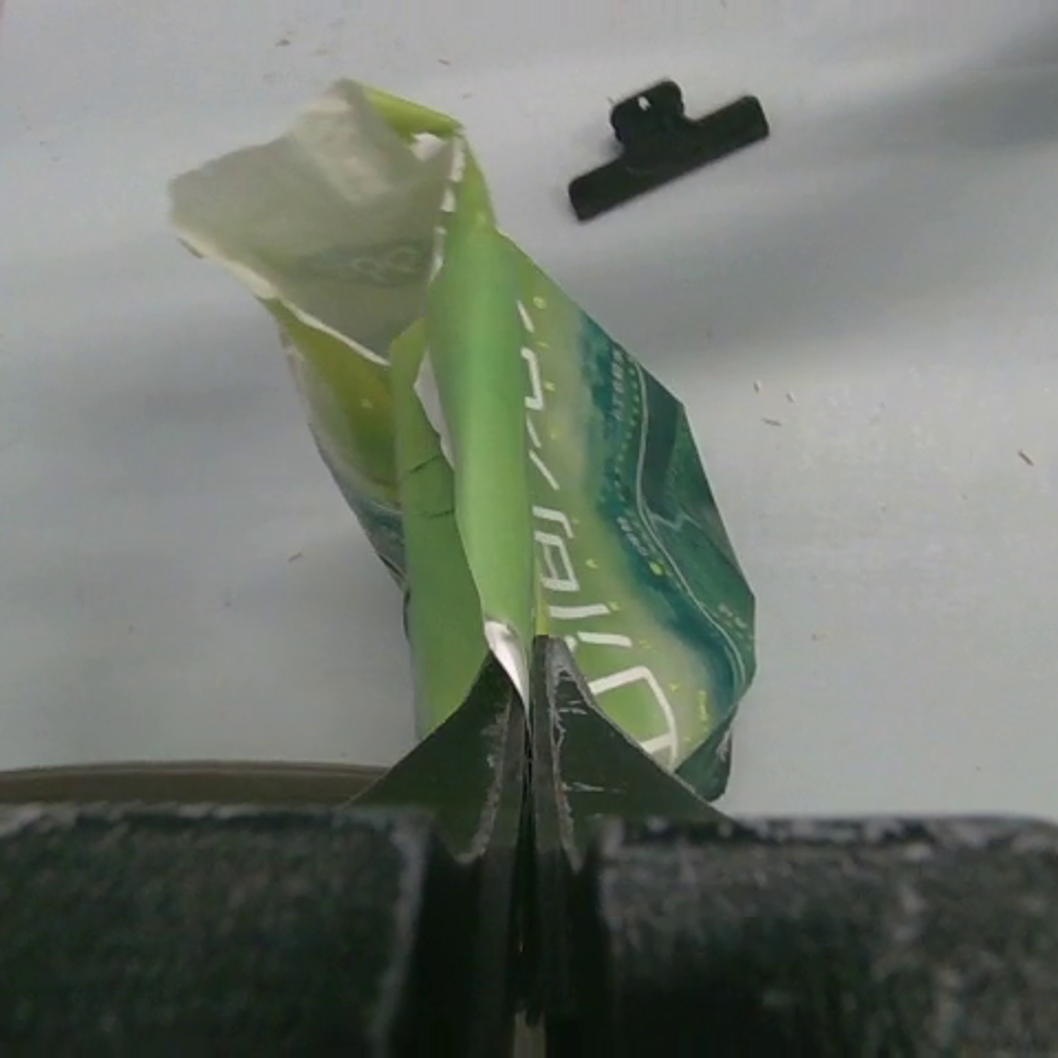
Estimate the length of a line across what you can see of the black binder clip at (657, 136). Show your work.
Actual size ~ 4.5 cm
Edge pixels: (637, 92), (676, 177)
Size in pixels = sqrt((676 - 637)**2 + (177 - 92)**2) = 94 px
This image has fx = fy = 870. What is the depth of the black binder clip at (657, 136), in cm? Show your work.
Distance = focal length * actual size / size in pixels = 870 * 4.5 / 94 = 41.6 cm
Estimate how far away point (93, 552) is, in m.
0.49
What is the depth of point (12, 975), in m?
0.03
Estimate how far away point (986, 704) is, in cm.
35.3
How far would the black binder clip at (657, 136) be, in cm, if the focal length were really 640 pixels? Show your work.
Distance = focal length * actual size / size in pixels = 640 * 4.5 / 94 = 30.6 cm
